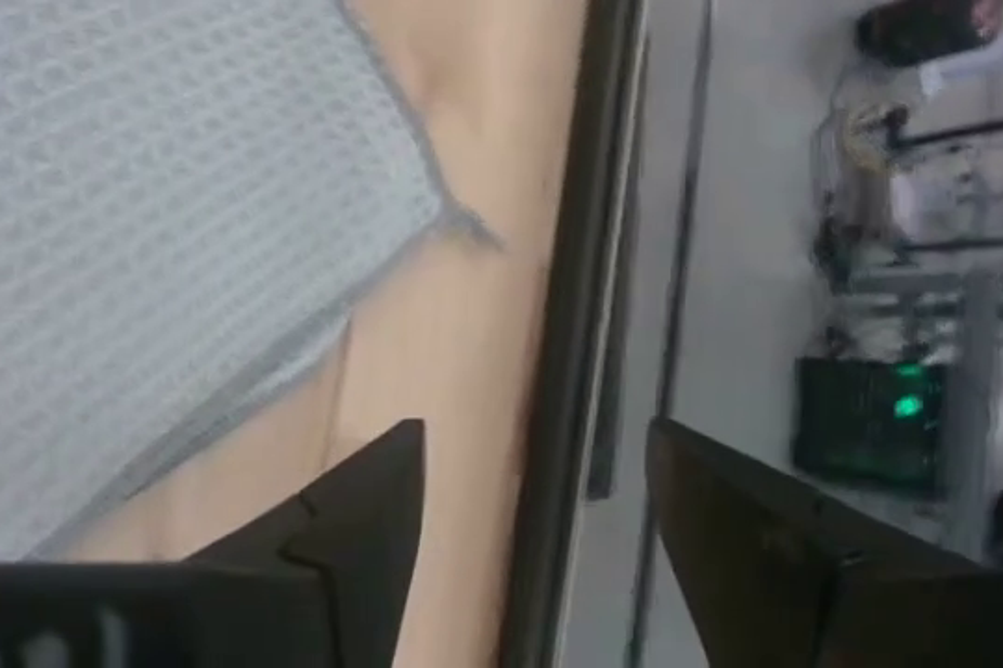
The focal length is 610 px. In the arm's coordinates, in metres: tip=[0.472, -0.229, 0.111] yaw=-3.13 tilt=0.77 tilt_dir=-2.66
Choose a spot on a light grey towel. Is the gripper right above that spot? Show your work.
Light grey towel: at (162, 179)
Where the gripper would land: (277, 384)
Error right in the picture ≈ -0.033 m
Error up in the picture ≈ 0.062 m
Picture right, in the arm's axes = (cos(yaw), sin(yaw)) = (cos(-3.13), sin(-3.13)) = (-1.000, -0.012)
Picture up, in the arm's axes = (-sin(yaw), cos(yaw)) = (0.012, -1.000)
Move = error right × picture right + error up × picture up = -0.033 × (-1.000, -0.012) + 0.062 × (0.012, -1.000) = (0.034, -0.062) m
Target = tip + move = (0.472, -0.229) + (0.034, -0.062) = (0.506, -0.291) m
Distance to move = √(0.034² + (-0.062)²) = 0.071 m
Lined up (within 0.02 m)? 0.071 ≥ 0.02, so no
